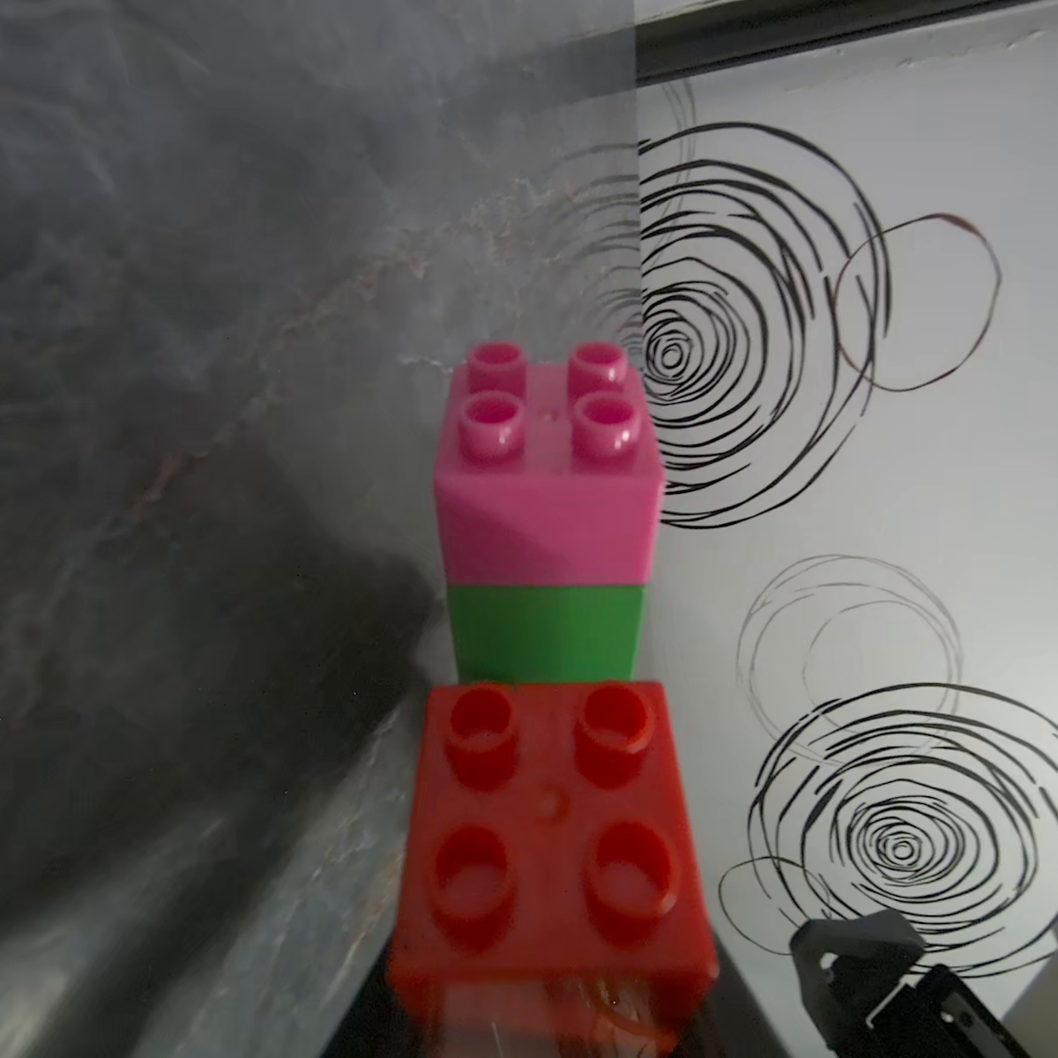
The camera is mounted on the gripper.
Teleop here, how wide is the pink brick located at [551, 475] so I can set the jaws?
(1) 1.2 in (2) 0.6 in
1

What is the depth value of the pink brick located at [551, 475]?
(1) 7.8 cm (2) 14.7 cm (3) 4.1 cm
1

